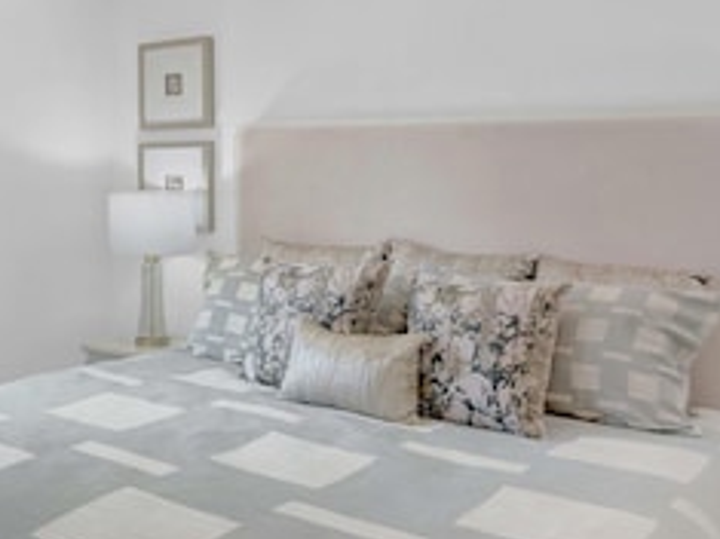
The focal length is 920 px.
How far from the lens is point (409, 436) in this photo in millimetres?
2424

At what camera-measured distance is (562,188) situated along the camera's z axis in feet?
10.4

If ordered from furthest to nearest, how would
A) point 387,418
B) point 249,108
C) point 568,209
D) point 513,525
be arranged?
point 249,108, point 568,209, point 387,418, point 513,525

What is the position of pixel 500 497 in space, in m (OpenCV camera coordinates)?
(0.26, 0.45, 2.02)

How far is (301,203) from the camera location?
362cm

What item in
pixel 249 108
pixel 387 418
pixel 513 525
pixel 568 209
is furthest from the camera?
pixel 249 108

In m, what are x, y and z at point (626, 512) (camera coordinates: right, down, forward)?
(0.48, 0.45, 1.99)

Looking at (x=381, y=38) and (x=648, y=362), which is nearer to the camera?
(x=648, y=362)

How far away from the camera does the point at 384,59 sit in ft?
11.5

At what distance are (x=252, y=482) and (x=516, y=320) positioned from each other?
0.94m

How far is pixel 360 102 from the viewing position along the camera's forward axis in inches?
140

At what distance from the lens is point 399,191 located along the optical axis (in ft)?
11.2

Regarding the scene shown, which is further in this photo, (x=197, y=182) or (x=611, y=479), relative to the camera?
(x=197, y=182)

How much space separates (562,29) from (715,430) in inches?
51.7

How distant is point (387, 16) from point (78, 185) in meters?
1.57

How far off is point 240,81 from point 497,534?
2445 mm

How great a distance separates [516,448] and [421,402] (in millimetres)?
319

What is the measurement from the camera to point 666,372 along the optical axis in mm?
2696

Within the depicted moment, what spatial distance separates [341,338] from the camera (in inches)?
105

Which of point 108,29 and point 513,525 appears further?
point 108,29

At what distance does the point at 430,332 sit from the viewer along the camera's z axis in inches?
105

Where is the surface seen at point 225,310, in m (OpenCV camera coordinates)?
(-0.47, 0.14, 3.15)

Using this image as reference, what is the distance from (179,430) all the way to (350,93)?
1.71 m
